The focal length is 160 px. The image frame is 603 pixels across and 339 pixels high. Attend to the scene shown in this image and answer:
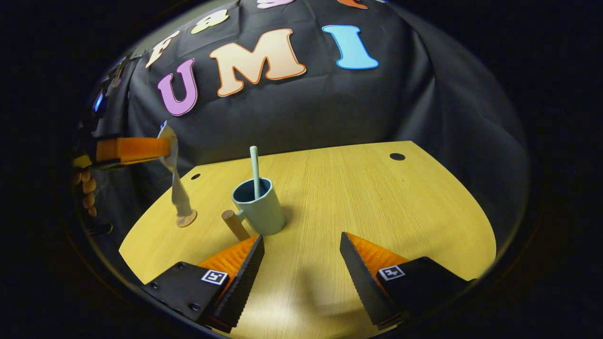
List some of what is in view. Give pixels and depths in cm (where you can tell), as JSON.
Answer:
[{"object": "round brown coaster", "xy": [186, 219], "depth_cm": 33.3}, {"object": "wooden handle", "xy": [235, 225], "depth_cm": 21.1}, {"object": "tube", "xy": [175, 183]}, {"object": "toothbrush", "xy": [255, 169], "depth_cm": 27.3}, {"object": "pale blue-green cup", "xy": [260, 209], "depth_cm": 24.0}, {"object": "wooden table", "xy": [376, 197], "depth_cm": 30.8}]

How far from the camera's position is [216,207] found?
383mm

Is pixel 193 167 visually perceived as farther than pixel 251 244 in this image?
Yes

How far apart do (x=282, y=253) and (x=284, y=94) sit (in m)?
0.548

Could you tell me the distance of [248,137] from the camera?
2.000 feet

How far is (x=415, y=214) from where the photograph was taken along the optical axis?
232mm

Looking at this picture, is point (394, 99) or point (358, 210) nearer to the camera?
point (358, 210)

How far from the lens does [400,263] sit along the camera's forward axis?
7.4 cm

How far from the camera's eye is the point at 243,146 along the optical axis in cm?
63.8

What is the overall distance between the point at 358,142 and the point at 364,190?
31.3 cm

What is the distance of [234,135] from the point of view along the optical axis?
1.993ft

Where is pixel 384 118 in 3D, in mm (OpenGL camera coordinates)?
(324, 230, -505)

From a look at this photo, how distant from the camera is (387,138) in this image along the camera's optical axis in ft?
1.816

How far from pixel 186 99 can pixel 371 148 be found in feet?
2.821

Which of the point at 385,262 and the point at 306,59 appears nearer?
the point at 385,262

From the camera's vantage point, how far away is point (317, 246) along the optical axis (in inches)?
9.17

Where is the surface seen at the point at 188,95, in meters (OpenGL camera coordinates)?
(-0.528, 0.400, -0.484)

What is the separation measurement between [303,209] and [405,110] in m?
0.577
